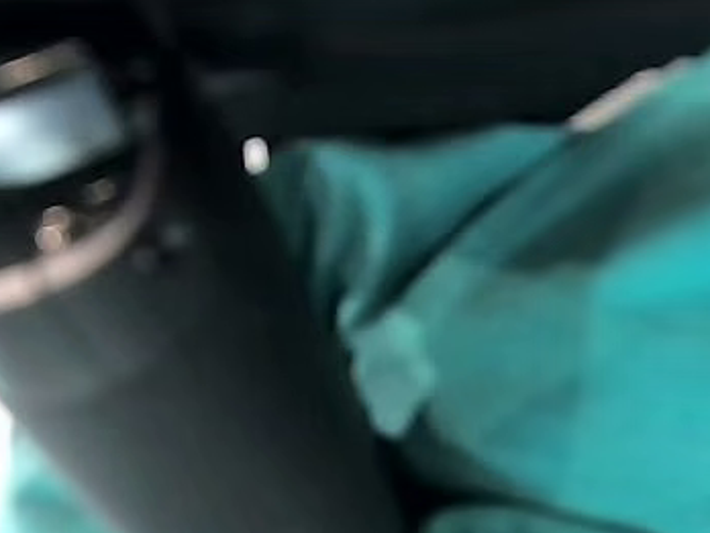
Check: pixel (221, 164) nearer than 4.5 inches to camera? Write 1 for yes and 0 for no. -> 1
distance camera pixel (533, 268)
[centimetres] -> 8.6 centimetres
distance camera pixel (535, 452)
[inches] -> 3.4 inches
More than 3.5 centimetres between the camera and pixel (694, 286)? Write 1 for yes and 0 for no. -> 1
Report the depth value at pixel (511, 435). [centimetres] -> 8.7 centimetres
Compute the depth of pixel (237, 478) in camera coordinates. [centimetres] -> 7.3 centimetres
